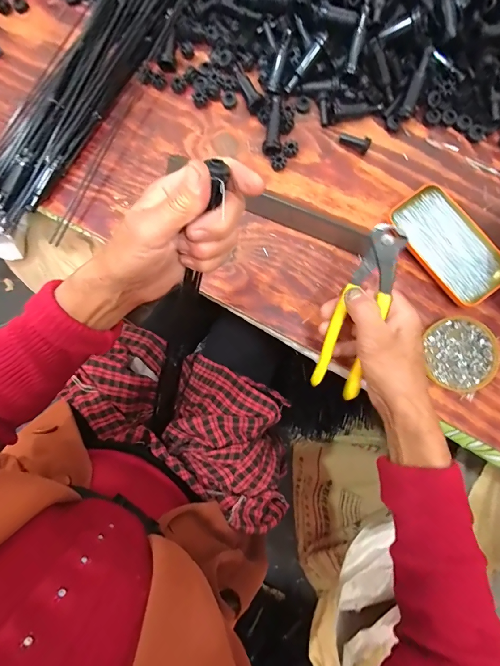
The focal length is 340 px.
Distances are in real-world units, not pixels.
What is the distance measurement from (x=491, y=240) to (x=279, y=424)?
85.2 cm

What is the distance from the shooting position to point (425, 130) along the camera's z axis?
430 mm

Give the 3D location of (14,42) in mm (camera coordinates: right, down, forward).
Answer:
(-320, -395, 464)

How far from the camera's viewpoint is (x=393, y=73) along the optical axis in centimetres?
40.7

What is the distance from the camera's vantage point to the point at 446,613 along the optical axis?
247 millimetres

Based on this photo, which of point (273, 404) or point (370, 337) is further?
point (273, 404)

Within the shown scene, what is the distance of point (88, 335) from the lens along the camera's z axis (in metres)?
0.294

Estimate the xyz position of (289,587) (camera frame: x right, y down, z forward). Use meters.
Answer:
(0.121, 0.780, 1.047)

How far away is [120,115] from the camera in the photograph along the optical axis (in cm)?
44.4

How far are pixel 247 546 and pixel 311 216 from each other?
0.456 metres

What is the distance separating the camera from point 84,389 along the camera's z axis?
53.2 cm

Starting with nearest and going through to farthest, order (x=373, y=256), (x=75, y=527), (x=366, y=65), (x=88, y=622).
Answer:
1. (x=88, y=622)
2. (x=75, y=527)
3. (x=373, y=256)
4. (x=366, y=65)

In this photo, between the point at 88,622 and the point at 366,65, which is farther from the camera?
the point at 366,65

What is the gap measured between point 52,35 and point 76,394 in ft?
1.657

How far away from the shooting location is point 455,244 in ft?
1.327

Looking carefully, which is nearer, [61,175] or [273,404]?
[61,175]

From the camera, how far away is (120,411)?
0.511 metres

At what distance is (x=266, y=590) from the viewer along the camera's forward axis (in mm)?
1002

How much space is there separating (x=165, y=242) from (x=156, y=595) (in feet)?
0.756

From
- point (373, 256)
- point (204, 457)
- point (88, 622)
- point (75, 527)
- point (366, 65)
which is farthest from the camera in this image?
point (204, 457)

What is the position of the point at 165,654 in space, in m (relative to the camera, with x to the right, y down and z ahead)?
(-0.045, 0.170, 0.181)

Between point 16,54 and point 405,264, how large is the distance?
1.933 ft

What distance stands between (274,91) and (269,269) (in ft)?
0.730
